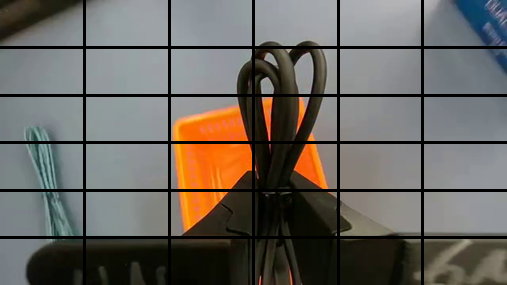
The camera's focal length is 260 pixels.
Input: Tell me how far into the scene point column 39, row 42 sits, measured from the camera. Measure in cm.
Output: ~33.6 centimetres.
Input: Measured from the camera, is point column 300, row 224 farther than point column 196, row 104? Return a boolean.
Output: False
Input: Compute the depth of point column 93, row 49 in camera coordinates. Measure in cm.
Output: ~32.2 centimetres.
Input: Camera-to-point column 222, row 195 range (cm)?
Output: ~24.9 centimetres.
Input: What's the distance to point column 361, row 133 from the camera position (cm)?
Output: ~25.0 centimetres.
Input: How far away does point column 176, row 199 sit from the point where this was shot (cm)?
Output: ~25.6 centimetres.
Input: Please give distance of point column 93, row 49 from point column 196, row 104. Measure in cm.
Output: ~16.3 centimetres.
